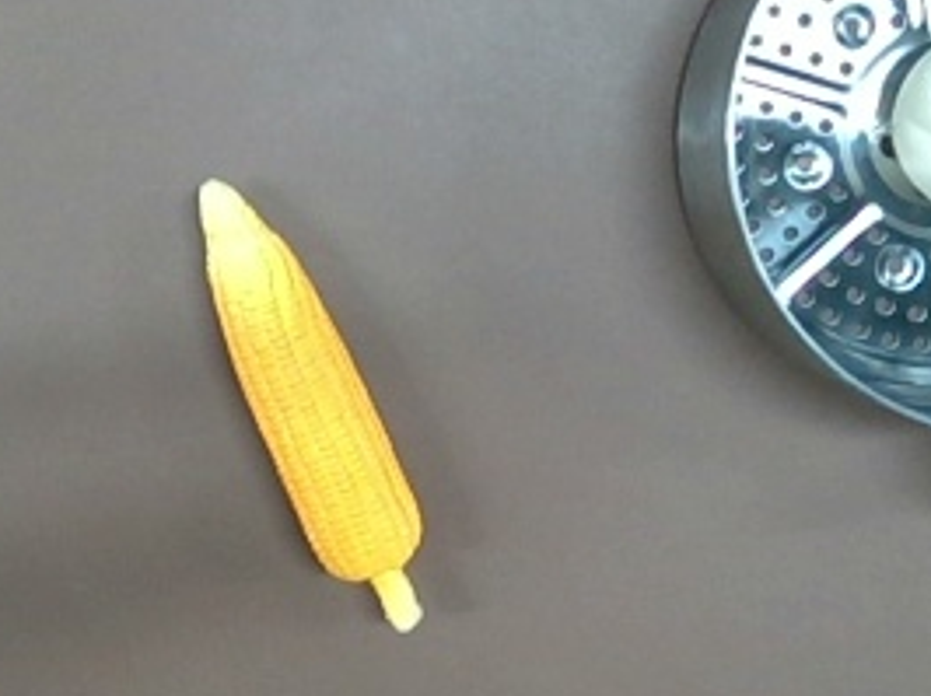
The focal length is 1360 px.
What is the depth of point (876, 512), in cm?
60.1
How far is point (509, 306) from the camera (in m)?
0.596
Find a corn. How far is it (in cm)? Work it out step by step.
Position in the image: (309, 403)
Edges: (211, 182), (409, 626)
Span in the image = √((409 - 211)² + (626 - 182)²) = 486 px
Actual span ≈ 21.3 cm
Distance from the camera = focal length × actual span / span in the image = 1360 × 21.3 / 486 = 59.6 cm
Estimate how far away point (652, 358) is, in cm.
59.5
